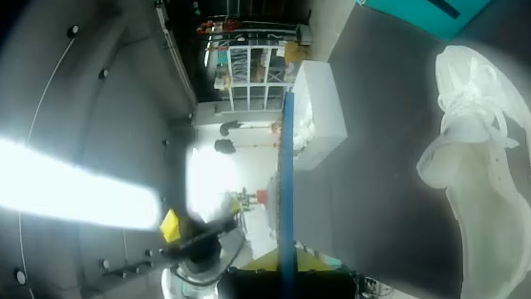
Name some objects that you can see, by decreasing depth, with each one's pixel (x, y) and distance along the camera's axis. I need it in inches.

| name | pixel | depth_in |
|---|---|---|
| white metal shelf | [267, 83] | 155.2 |
| white box | [314, 84] | 22.9 |

